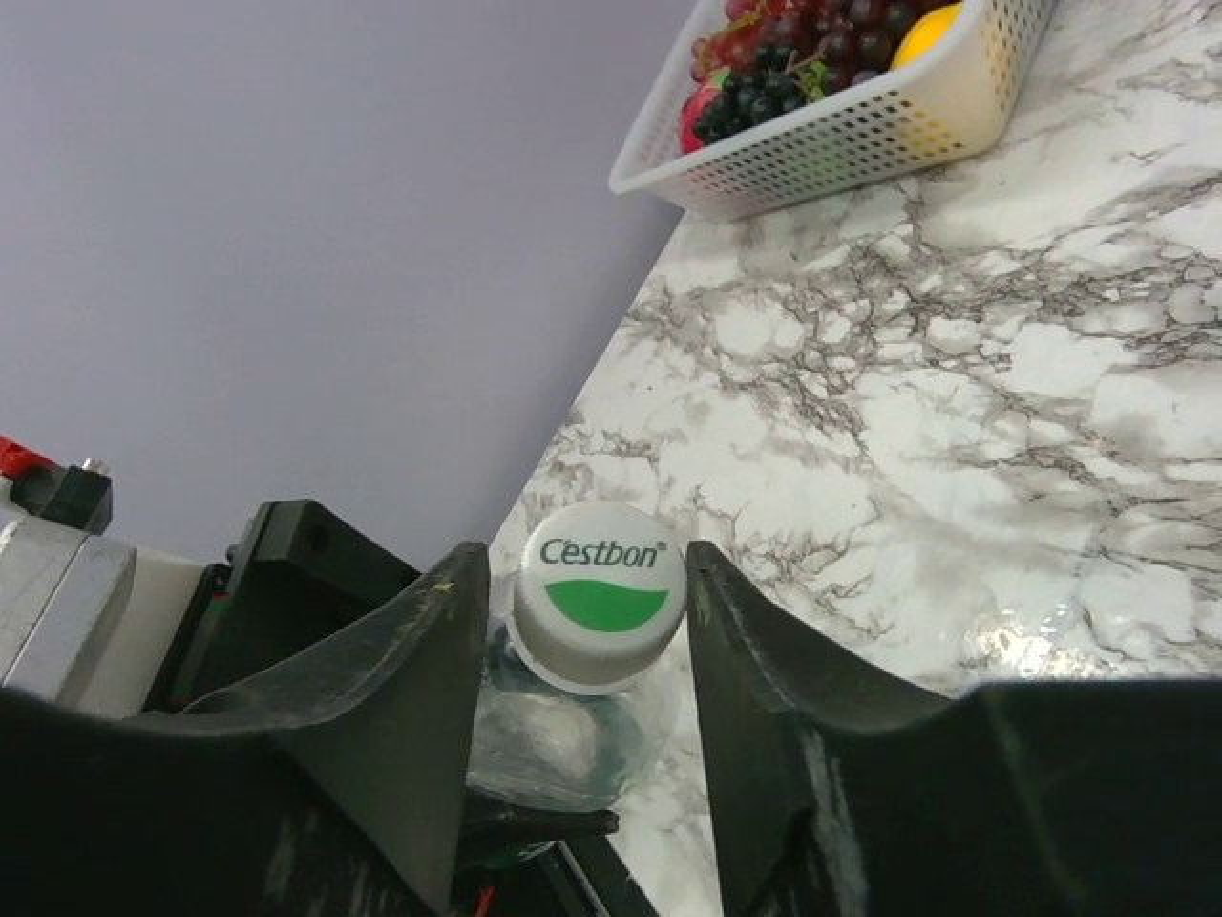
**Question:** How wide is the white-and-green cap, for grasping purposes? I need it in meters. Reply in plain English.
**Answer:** The white-and-green cap is approximately 0.031 meters in width.

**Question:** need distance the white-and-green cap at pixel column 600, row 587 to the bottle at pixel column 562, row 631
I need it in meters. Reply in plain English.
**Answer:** The white-and-green cap at pixel column 600, row 587 and the bottle at pixel column 562, row 631 are 0.011 meters apart.

